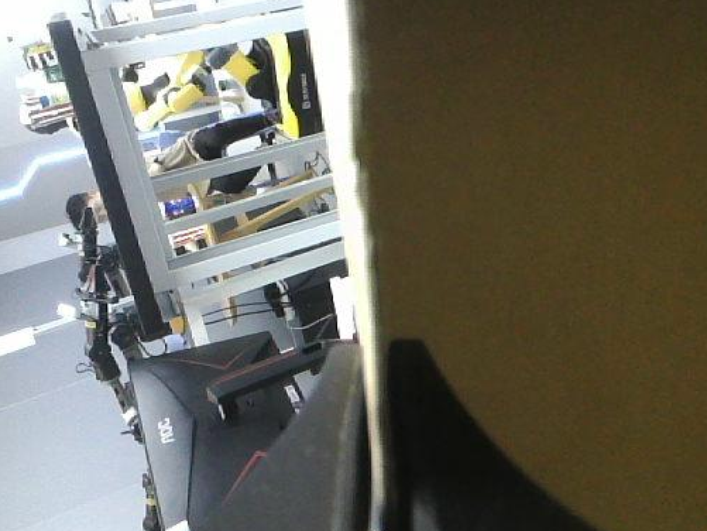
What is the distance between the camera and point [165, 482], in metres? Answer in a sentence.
I'd say 1.68 m.
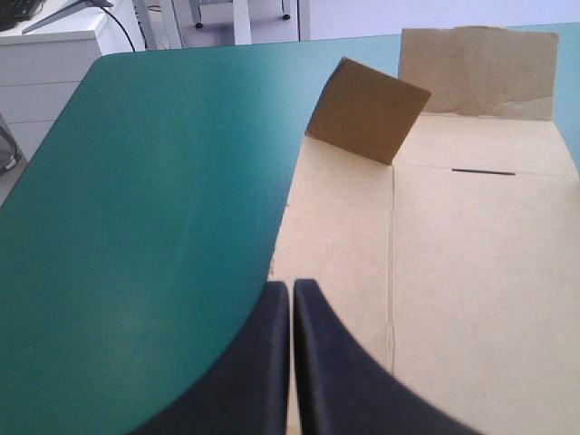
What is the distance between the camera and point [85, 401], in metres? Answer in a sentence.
I'd say 0.30 m.
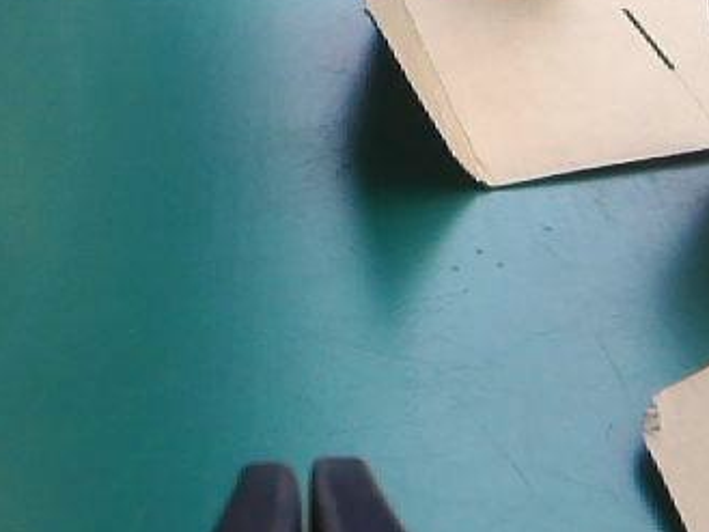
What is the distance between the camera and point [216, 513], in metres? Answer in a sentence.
I'd say 0.32 m.
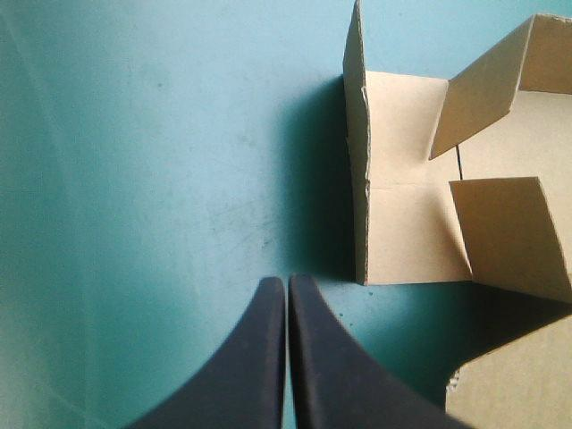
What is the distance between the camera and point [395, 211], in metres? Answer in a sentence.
I'd say 0.36 m.
